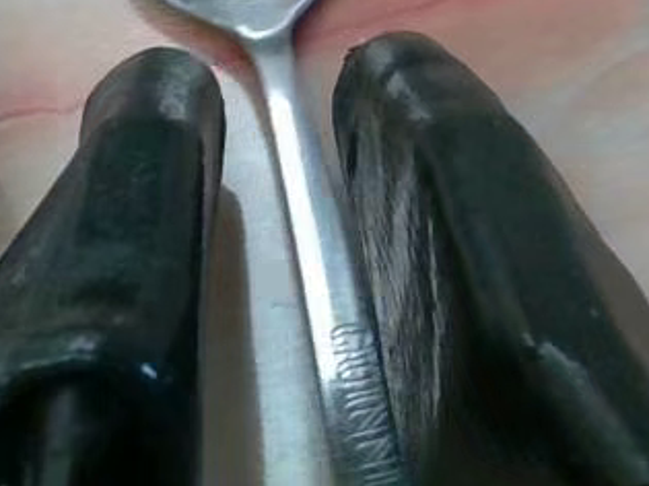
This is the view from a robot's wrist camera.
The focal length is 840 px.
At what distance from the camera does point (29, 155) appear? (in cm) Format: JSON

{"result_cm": 10.9}

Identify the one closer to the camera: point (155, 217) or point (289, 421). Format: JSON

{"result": "point (155, 217)"}

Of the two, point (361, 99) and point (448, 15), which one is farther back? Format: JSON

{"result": "point (448, 15)"}

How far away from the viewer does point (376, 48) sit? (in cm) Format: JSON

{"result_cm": 10.5}

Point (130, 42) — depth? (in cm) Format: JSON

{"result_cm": 11.8}

